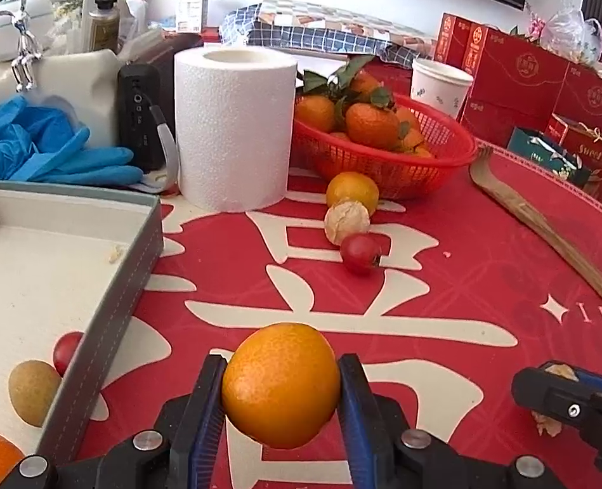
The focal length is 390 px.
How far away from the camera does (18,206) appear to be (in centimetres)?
20.6

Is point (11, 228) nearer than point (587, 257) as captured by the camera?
Yes

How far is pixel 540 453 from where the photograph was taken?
0.145m

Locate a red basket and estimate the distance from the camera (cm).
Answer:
(385,159), 24.4 cm

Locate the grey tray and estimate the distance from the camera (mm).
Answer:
(112, 318), 153 mm

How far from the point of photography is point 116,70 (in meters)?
0.244

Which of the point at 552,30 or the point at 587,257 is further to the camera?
the point at 552,30

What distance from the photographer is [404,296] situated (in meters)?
0.219

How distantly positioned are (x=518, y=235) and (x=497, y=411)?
7.09 inches

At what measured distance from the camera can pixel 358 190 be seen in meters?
0.249

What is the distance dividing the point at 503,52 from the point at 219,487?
151.0 centimetres

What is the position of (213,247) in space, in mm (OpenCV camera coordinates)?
(-53, 2, 230)

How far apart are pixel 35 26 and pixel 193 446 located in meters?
0.301

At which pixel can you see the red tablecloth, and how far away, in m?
(448,292), 0.227 m

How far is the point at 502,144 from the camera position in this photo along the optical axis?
1.367 m

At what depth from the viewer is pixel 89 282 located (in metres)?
0.190

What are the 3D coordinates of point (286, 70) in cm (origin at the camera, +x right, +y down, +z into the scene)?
(-0.8, -10.5, 21.8)

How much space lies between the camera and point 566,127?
3.793 ft

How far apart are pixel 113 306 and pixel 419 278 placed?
17.4cm

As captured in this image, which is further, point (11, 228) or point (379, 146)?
point (379, 146)
